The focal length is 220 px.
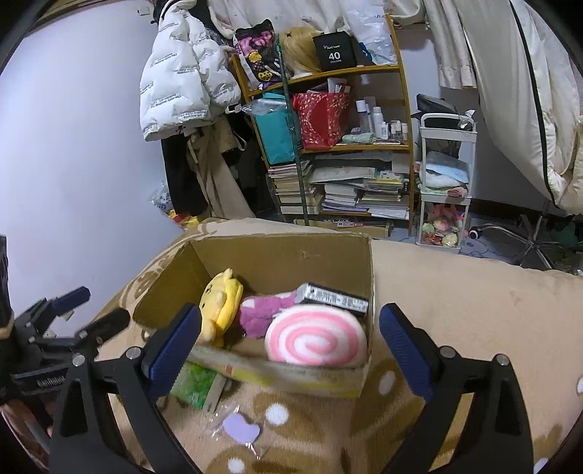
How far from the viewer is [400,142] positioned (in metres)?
0.77

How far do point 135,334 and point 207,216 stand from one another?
36.73 inches

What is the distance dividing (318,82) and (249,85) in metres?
0.31

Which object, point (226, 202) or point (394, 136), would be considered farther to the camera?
point (226, 202)

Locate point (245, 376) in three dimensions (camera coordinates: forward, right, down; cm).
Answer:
(19.7, -4.6, 13.7)

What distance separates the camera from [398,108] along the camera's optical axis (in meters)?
0.81

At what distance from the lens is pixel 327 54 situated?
639mm

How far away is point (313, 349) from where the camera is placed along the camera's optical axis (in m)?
0.15

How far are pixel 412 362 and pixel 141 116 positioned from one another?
1.04 m

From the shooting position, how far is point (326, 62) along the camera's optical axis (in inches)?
26.34

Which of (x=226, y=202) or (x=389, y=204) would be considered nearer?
(x=389, y=204)

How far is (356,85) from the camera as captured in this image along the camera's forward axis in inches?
34.37

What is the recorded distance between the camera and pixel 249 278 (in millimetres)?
318

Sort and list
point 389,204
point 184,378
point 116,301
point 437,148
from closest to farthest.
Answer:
1. point 184,378
2. point 116,301
3. point 437,148
4. point 389,204

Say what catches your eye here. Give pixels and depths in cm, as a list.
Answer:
- pink-purple plush (260,310): 24.4 cm
- pink swirl roll pillow (315,339): 15.2 cm
- black tissue pack (335,297): 19.7 cm
- cardboard box (276,255): 27.7 cm
- green packet (192,383): 21.0 cm
- yellow plush (222,303): 24.5 cm

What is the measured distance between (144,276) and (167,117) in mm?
593

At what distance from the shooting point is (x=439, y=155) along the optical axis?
27.48 inches

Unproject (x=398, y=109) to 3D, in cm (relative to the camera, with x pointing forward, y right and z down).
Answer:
(81.7, 49.4, -60.8)
